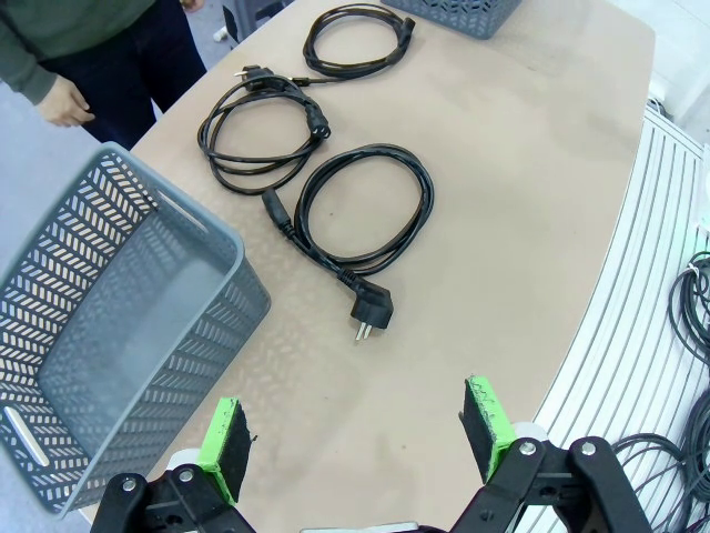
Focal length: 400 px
Is the camera more than 200 mm away from pixel (460, 282)? Answer yes or no.
Yes.
Check whether the distance from the camera to pixel (245, 109) exceeds 200 mm. Answer yes or no.
Yes.
Report the depth difference of pixel (66, 160) with respect to pixel (272, 414).
In this image, pixel (66, 160) is behind pixel (272, 414) by roughly 1127 mm.
If you measured from the camera, would pixel (336, 446) or pixel (428, 255) be closer?
Measured from the camera, the closer of pixel (336, 446) and pixel (428, 255) is pixel (336, 446).
